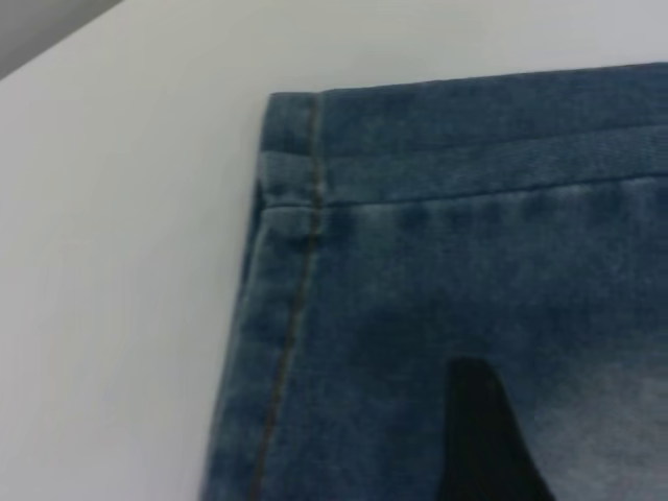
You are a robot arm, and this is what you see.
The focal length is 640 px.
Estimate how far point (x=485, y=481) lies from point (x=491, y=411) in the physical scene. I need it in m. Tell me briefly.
About 0.020 meters, straight-line.
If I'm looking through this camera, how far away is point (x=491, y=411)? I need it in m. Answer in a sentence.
I'd say 0.104 meters.
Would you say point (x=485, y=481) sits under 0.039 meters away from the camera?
no
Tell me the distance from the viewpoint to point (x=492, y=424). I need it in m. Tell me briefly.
Estimated at 0.100 meters.
